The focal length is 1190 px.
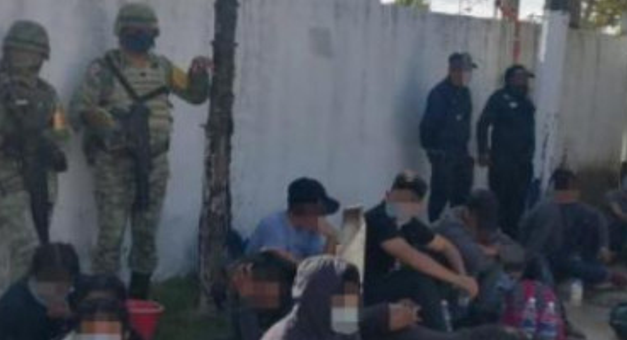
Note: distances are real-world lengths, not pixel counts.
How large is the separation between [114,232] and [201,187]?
1.41 meters

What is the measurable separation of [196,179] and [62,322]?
331 cm

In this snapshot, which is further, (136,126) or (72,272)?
(136,126)

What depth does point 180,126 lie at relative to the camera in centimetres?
819

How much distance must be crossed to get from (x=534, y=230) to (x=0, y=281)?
3.81 m

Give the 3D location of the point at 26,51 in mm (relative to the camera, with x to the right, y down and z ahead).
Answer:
(-1539, -632, 6480)

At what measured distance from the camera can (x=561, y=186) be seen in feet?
28.8

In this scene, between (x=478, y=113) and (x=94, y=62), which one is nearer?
(x=94, y=62)

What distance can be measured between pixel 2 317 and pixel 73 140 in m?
2.13

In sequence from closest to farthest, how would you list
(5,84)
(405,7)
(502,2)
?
1. (5,84)
2. (405,7)
3. (502,2)

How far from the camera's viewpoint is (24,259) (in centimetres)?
659

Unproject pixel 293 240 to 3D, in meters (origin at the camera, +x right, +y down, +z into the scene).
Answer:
(-0.12, 0.40, 6.85)

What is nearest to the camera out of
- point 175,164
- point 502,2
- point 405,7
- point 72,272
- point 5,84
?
point 72,272

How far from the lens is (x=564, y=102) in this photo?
44.6 ft

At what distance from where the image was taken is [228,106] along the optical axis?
7076mm

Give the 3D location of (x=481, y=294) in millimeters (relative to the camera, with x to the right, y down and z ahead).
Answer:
(997, 740, 7032)

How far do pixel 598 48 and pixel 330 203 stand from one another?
8247mm

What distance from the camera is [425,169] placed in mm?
11110

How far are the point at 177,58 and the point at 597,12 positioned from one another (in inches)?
752

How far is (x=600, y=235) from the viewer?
29.7ft

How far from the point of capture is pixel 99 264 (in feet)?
23.6

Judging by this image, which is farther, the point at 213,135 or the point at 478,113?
the point at 478,113

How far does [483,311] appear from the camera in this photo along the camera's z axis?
23.0 ft
